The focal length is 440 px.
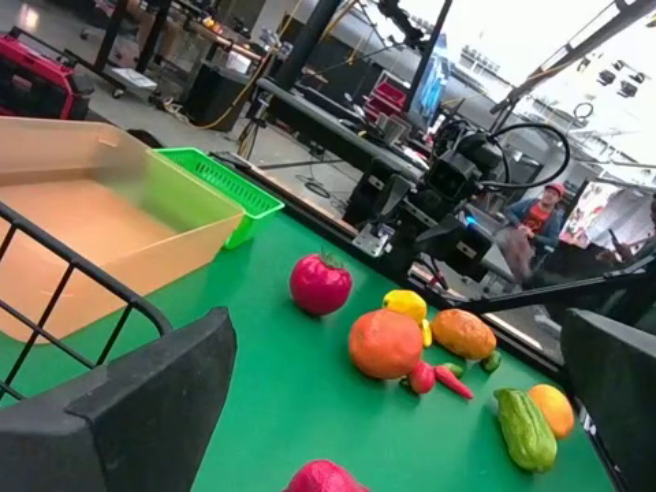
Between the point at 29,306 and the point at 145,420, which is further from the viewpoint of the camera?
the point at 29,306

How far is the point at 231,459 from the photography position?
284mm

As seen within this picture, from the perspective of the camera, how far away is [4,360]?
0.27m

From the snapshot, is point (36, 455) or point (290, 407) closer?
point (36, 455)

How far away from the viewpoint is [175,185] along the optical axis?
50.8 cm

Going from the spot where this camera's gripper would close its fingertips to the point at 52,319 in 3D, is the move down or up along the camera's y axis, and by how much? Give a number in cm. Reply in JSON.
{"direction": "down", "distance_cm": 2.4}

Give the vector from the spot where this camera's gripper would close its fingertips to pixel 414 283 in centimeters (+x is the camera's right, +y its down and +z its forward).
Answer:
(13.1, 4.4, 64.2)

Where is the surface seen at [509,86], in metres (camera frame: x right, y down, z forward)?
(1.541, -1.356, 3.656)

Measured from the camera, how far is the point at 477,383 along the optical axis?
1.851 ft

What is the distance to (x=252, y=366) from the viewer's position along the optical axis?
1.223 feet

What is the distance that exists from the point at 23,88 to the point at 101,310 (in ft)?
8.93

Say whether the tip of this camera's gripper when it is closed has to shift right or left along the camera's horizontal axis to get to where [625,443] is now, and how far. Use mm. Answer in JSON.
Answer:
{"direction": "right", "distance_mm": 38}

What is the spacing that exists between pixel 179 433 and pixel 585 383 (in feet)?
0.28

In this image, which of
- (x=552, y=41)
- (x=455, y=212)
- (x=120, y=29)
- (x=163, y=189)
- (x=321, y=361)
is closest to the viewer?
(x=321, y=361)

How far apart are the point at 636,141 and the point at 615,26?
4.336 feet

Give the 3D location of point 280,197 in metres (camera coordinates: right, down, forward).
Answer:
(-0.084, -0.088, 0.815)

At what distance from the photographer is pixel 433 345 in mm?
620

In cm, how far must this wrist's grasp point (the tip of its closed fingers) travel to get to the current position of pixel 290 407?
27.0

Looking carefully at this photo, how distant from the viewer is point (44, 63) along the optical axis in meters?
2.42

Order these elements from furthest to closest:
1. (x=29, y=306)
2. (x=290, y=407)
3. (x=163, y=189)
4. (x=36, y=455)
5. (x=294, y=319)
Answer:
1. (x=163, y=189)
2. (x=294, y=319)
3. (x=290, y=407)
4. (x=29, y=306)
5. (x=36, y=455)

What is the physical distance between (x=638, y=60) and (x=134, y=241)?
4504 mm

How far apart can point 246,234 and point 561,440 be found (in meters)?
0.47

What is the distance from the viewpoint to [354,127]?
1.19m

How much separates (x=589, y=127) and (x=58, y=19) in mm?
5046

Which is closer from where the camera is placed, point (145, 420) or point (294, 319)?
point (145, 420)

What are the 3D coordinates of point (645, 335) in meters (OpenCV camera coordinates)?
(0.064, 0.018, 0.083)

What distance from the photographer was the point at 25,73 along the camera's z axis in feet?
7.98
